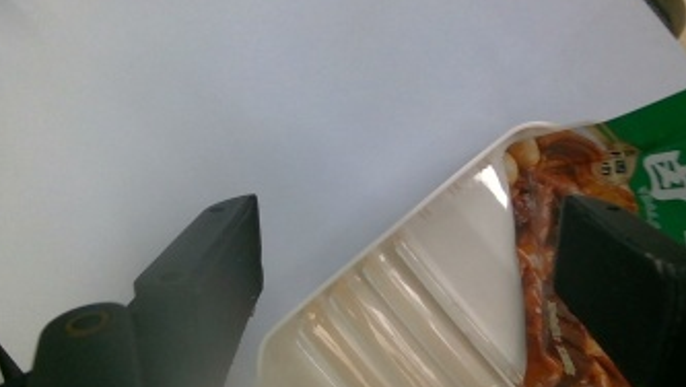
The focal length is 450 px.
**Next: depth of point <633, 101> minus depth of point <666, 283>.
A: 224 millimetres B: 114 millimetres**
A

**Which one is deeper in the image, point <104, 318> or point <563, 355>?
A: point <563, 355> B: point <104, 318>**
A

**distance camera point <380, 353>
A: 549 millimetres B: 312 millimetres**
B

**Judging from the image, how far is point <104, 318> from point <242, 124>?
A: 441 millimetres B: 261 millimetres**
B

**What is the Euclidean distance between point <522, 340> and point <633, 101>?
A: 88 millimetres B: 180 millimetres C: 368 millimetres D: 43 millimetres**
B

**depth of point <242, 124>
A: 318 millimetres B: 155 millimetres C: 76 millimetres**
A

